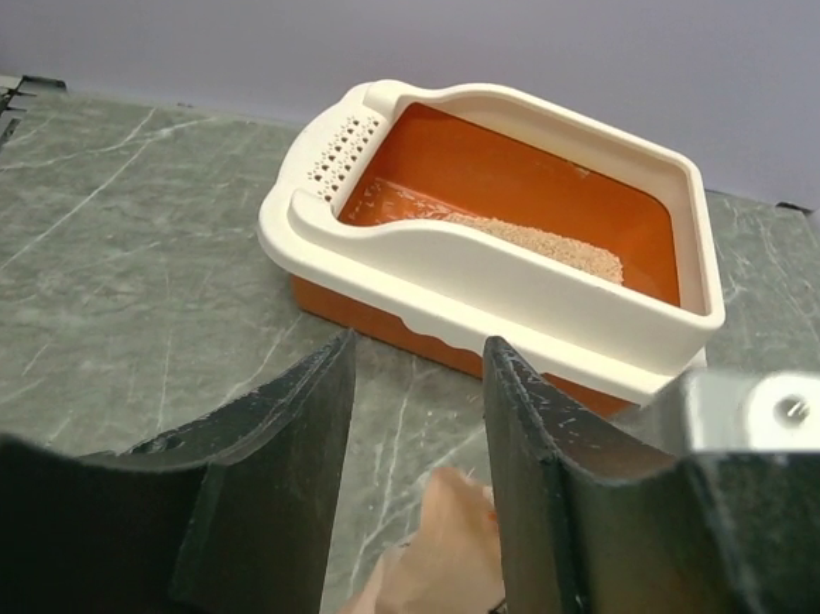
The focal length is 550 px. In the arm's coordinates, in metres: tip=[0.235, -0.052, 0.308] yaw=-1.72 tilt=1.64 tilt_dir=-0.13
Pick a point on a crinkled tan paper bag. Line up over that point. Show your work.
Crinkled tan paper bag: pixel (445, 570)
Spot straight below the gripper: (300, 607)
Gap right in the image ≈ 0.051 m
Gap up in the image ≈ -0.012 m, ignoring height (the point only appears above the landing spot because of the viewpoint)
Image right, in the arm's axes = (cos(yaw), sin(yaw)) = (cos(-1.72), sin(-1.72)) = (-0.149, -0.989)
Image up, in the arm's axes = (-sin(yaw), cos(yaw)) = (0.989, -0.149)
Move = gap right * image right + gap up * image up = 0.051 * (-0.149, -0.989) + (-0.012) * (0.989, -0.149) = (-0.019, -0.049) m
Target = tip + move = (0.235, -0.052) + (-0.019, -0.049) = (0.216, -0.101) m
Length of the move = sqrt((-0.019)^2 + (-0.049)^2) = 0.053 m
Already lined up (within 0.02 m)? 0.053 >= 0.02, so no
